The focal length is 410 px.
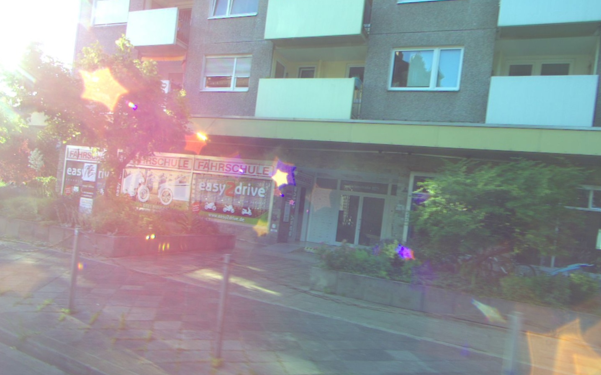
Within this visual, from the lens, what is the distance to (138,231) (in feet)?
30.9

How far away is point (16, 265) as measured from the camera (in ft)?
23.1

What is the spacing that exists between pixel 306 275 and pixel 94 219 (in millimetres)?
4708

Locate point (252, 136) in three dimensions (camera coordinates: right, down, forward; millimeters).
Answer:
(-1556, -1596, 13823)

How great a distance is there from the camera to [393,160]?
43.2 ft

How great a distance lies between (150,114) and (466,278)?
9.07 meters

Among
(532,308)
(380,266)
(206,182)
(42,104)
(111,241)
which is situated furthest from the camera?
(206,182)

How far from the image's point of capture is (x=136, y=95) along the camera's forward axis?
37.2 feet

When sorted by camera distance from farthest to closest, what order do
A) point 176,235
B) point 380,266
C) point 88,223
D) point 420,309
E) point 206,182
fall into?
point 206,182, point 176,235, point 88,223, point 380,266, point 420,309

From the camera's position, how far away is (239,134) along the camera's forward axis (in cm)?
1406

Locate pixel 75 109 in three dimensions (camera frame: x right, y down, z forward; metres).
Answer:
(-6.21, -2.04, 12.00)

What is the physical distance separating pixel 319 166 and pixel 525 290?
896 cm

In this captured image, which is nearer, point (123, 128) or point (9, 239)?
point (9, 239)

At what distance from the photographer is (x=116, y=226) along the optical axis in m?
9.34

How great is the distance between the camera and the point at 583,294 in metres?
5.79

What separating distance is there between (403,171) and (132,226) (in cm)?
796

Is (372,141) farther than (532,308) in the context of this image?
Yes

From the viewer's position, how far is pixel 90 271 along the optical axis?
7.24 metres

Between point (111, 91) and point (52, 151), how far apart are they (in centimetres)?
6746

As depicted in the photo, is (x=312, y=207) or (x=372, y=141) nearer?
(x=372, y=141)

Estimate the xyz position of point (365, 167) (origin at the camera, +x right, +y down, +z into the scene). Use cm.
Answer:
(212, -63, 1351)

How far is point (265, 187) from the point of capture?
15201 millimetres

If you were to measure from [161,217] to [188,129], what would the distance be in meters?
4.57
